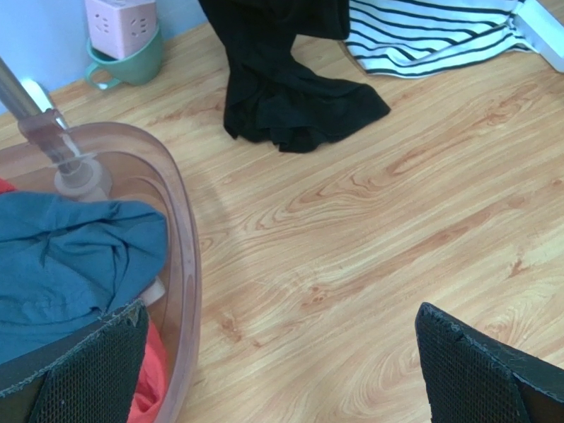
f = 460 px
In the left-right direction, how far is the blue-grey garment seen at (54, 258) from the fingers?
21.8 centimeters left
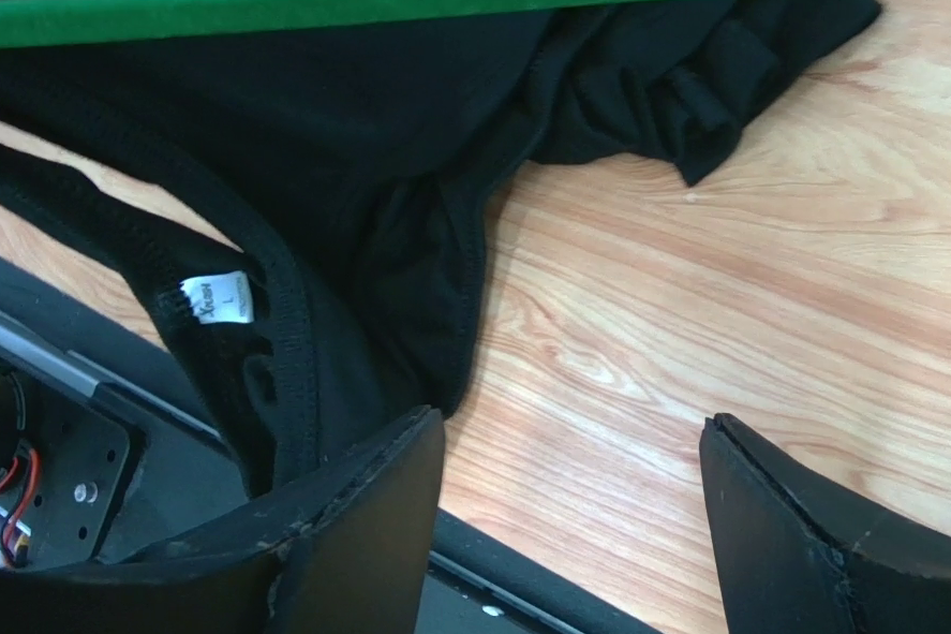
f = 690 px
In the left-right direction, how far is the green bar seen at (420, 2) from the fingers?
3.4 centimeters left
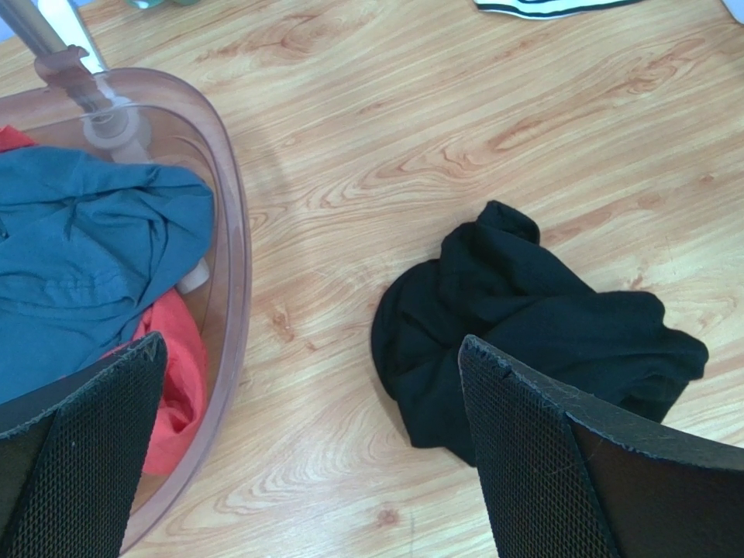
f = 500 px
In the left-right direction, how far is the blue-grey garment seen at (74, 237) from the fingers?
19.1 centimeters left
